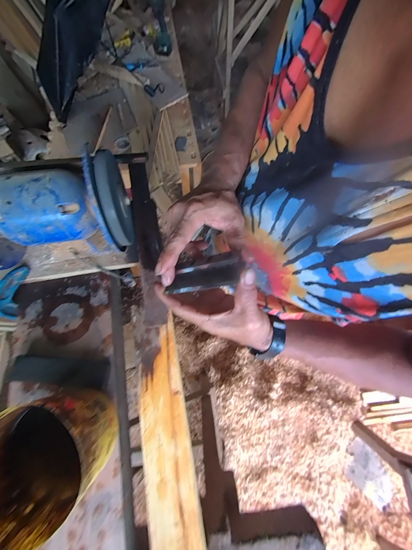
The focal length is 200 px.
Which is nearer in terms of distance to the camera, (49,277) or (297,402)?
(49,277)

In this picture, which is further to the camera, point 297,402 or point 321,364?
point 297,402

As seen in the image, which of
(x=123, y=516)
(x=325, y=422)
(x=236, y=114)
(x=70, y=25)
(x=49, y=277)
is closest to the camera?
(x=236, y=114)

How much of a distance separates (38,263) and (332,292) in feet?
2.07

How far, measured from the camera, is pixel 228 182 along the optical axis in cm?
29.2

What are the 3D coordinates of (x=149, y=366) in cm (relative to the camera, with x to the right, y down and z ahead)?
(-13.7, 22.3, 49.3)

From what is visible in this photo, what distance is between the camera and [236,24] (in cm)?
138.9

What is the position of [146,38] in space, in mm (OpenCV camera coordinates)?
(-416, -1660, 1413)

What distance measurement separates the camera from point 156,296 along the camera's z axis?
481mm

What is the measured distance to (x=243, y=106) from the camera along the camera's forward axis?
0.33m

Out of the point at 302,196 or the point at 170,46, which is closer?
the point at 302,196

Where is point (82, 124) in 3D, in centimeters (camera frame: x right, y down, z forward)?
(-75.1, -91.6, 122.9)

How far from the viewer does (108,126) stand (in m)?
1.15

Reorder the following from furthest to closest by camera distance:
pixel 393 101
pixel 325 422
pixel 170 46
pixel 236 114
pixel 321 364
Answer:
pixel 170 46 > pixel 325 422 > pixel 236 114 > pixel 321 364 > pixel 393 101

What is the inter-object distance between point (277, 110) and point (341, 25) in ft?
0.27

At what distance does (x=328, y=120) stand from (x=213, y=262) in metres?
0.17

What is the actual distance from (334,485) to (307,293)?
4.209 feet

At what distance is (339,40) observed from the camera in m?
0.16

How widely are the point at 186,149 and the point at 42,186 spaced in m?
1.03

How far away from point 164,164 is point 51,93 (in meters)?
0.54

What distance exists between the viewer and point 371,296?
0.18 metres

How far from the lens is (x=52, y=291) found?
1.667ft

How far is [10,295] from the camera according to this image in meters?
0.47
